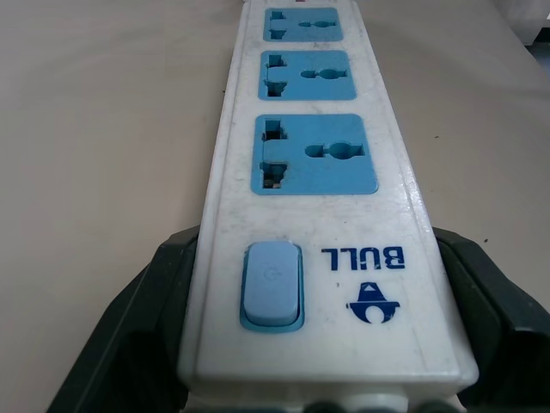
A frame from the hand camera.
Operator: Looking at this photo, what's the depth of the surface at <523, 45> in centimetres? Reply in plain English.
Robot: The range from the camera to the surface at <523, 45> is 18.9cm.
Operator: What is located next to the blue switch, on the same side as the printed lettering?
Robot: A dark blue bull-head logo is next to the switch, alongside the lettering.
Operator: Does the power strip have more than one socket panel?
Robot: Yes, the power strip has more than one socket panel.
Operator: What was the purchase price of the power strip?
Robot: The purchase price cannot be determined from the photo.
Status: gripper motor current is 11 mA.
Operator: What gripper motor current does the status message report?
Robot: The status message reports a gripper motor current of 11 mA.
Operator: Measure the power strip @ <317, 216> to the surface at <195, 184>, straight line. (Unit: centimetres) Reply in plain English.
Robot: A string stretched from the power strip @ <317, 216> to the surface at <195, 184> would measure 5.9cm.
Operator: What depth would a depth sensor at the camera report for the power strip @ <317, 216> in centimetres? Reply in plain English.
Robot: The power strip @ <317, 216> has a depth from the camera of 8.1cm.
